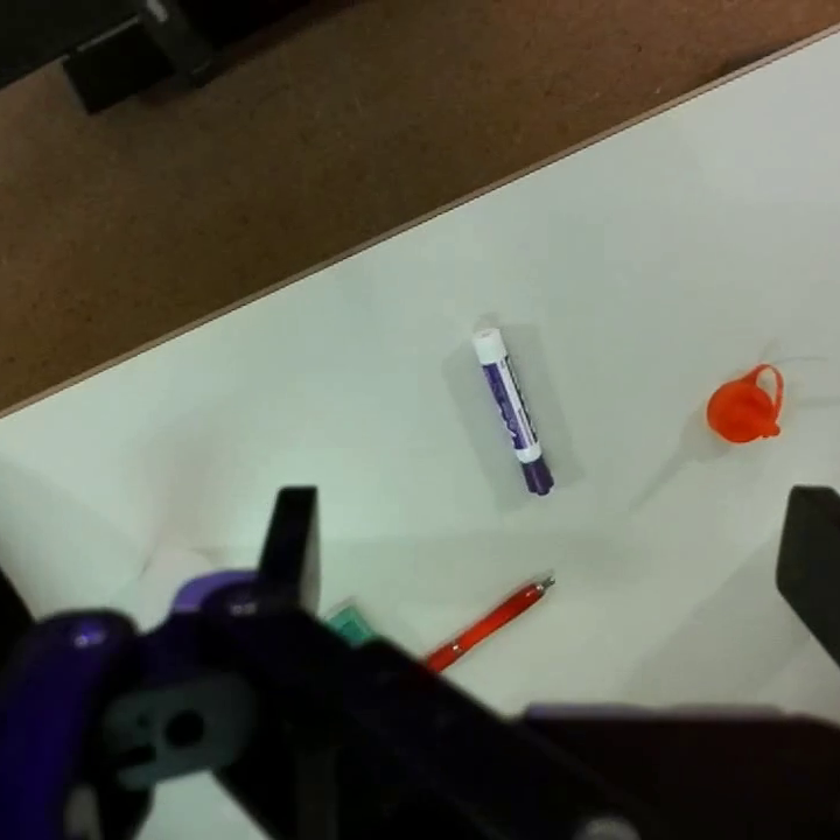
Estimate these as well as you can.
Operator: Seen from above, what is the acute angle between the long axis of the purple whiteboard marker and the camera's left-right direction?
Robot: Around 69°
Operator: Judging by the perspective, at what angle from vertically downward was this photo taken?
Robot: Around 19°
